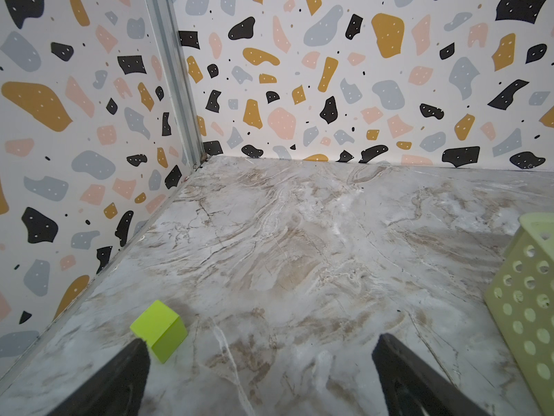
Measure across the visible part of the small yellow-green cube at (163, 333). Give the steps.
Real size ≈ 4.0 cm
Edges: (143, 312), (177, 347)
Size in the image = √((177 − 143)² + (347 − 312)²) = 49 px
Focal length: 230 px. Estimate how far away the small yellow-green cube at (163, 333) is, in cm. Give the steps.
Distance = focal length × real size ÷ size in the image = 230 × 4.0 ÷ 49 = 18.8 cm
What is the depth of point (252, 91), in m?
0.45
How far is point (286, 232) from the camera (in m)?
0.31
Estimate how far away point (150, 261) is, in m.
0.29
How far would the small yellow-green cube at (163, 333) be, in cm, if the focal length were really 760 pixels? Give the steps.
Distance = focal length × real size ÷ size in the image = 760 × 4.0 ÷ 49 = 62.0 cm
